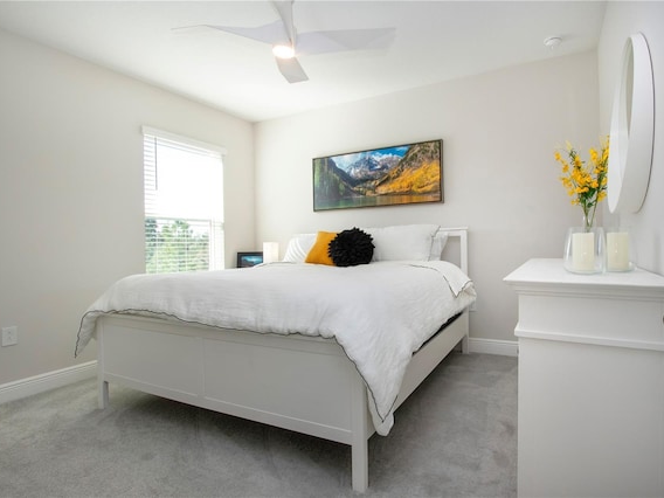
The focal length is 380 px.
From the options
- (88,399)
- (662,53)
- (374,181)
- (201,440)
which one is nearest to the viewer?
(662,53)

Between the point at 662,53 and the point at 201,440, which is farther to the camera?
the point at 201,440

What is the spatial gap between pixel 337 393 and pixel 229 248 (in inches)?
113

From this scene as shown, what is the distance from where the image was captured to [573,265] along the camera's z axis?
50.6 inches

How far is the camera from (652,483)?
0.99 meters

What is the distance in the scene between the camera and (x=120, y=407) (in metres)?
2.25

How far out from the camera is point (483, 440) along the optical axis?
5.81ft

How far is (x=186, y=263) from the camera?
366 centimetres

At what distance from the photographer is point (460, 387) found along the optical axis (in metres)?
2.43

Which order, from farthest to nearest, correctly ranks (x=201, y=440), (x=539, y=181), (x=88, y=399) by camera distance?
(x=539, y=181)
(x=88, y=399)
(x=201, y=440)

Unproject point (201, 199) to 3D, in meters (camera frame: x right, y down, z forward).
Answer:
(-1.31, -0.50, 3.82)

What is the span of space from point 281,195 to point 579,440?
3.64 metres

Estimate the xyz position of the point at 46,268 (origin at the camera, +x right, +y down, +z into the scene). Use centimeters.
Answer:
(-197, 13, 264)

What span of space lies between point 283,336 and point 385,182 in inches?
92.0

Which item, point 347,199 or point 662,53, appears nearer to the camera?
point 662,53

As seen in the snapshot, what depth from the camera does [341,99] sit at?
148 inches

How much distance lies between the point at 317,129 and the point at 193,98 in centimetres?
124

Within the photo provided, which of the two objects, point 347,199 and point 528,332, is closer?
point 528,332

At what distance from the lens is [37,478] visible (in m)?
1.57

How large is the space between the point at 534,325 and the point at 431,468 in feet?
2.75

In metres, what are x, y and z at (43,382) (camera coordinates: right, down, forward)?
(-1.95, 0.91, 2.60)

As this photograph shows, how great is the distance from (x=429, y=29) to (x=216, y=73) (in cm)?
172

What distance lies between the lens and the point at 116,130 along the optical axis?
307 cm
